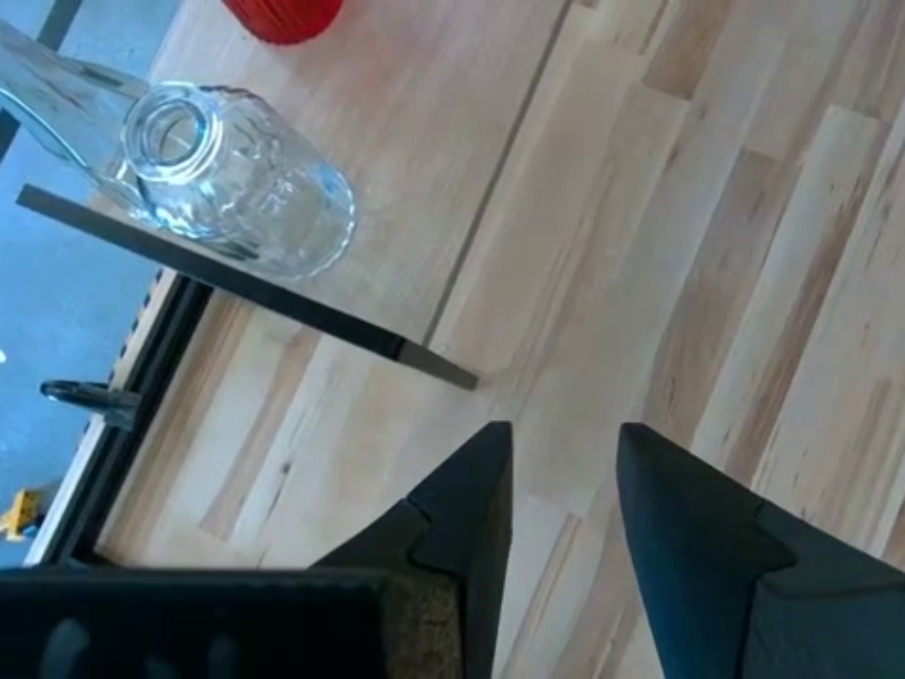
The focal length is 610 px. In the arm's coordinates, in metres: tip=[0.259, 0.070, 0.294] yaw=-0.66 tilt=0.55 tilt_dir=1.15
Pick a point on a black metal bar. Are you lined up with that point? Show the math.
Black metal bar: pixel (70, 214)
Where the gripper would land: (601, 455)
Gap right in the image ≈ -0.232 m
Gap up in the image ≈ 0.108 m
Image right, in the arm's axes = (cos(yaw), sin(yaw)) = (cos(-0.66), sin(-0.66)) = (0.790, -0.613)
Image up, in the arm's axes = (-sin(yaw), cos(yaw)) = (0.613, 0.790)
Move = gap right × image right + gap up × image up = -0.232 × (0.790, -0.613) + 0.108 × (0.613, 0.790) = (-0.117, 0.228) m
Target = tip + move = (0.259, 0.070) + (-0.117, 0.228) = (0.142, 0.298) m
Distance to move = √((-0.117)² + 0.228²) = 0.256 m
Lined up (within 0.02 m)? 0.256 ≥ 0.02, so no
